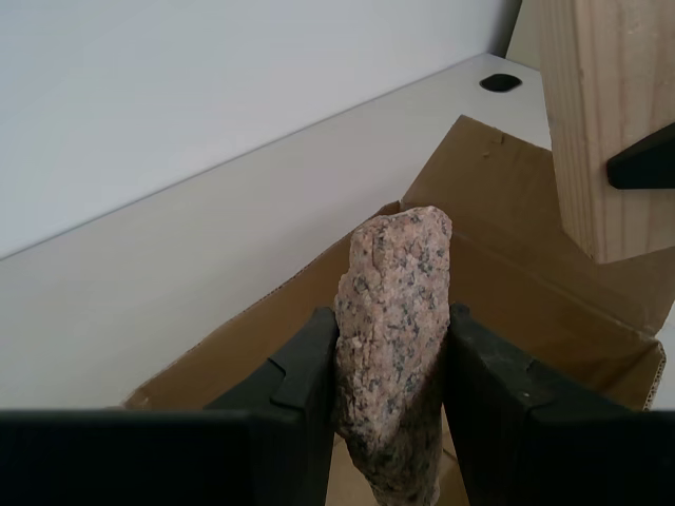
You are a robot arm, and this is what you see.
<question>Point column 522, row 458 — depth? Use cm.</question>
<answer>~6.0 cm.</answer>
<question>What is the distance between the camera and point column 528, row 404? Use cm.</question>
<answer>~6.0 cm.</answer>
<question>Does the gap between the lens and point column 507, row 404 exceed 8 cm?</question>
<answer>No.</answer>
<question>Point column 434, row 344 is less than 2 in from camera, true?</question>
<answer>No.</answer>
